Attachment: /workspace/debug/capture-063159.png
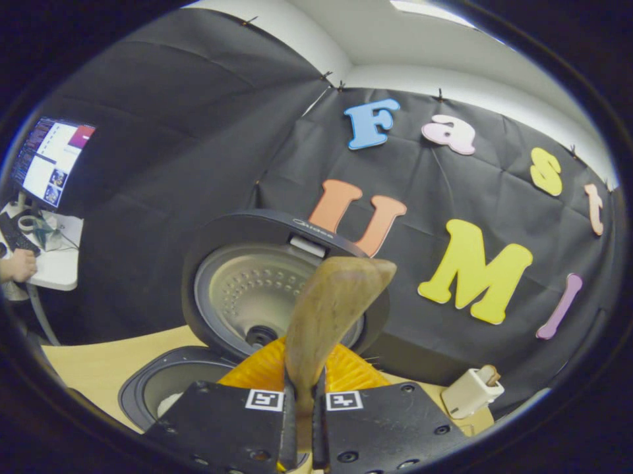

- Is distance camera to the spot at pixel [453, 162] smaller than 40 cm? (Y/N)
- N
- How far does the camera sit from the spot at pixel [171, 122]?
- approximately 59.2 cm
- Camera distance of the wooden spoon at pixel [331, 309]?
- approximately 7.9 cm
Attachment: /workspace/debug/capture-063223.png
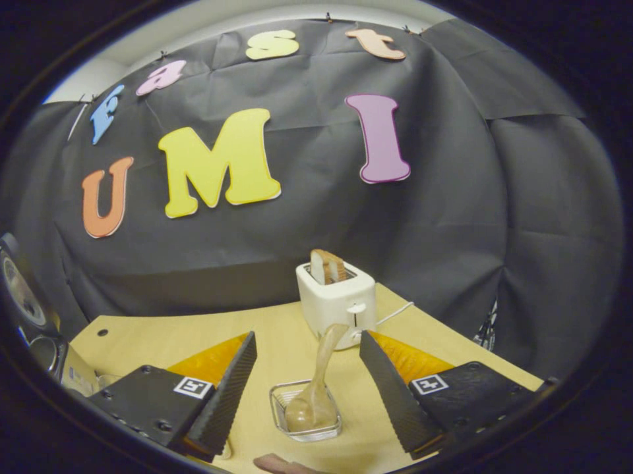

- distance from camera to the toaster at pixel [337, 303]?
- approximately 35.8 cm
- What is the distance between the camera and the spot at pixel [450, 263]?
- approximately 60.4 cm
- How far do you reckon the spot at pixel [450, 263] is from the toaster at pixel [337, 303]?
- approximately 47.0 cm
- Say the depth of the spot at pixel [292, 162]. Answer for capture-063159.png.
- approximately 88.0 cm
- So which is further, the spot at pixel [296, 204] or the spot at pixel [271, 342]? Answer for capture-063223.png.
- the spot at pixel [296, 204]
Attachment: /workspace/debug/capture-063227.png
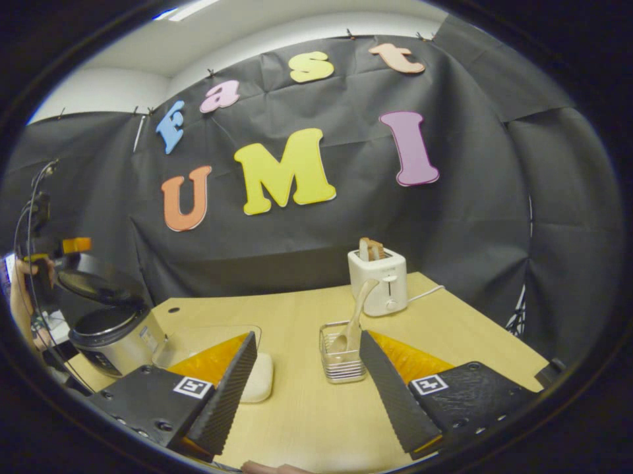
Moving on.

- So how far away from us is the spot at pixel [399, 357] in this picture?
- approximately 9.5 cm
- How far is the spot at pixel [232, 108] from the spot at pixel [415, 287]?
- approximately 112.1 cm
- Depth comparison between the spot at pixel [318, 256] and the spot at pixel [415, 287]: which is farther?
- the spot at pixel [318, 256]
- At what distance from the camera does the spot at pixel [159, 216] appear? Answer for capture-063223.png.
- approximately 52.1 cm
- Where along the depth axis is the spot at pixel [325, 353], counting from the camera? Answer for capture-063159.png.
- approximately 8.1 cm
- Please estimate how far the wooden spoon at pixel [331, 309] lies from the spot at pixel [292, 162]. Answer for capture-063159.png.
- approximately 90.0 cm
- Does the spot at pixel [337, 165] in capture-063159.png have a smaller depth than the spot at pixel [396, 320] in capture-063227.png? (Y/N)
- N
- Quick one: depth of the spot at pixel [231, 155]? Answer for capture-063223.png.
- approximately 51.8 cm
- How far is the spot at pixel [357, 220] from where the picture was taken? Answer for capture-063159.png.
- approximately 76.1 cm
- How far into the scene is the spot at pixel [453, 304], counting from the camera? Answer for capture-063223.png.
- approximately 60.1 cm
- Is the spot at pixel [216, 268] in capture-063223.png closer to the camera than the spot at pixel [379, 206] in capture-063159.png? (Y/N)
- Y
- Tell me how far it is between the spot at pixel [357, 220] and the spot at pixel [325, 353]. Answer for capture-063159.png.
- approximately 70.6 cm
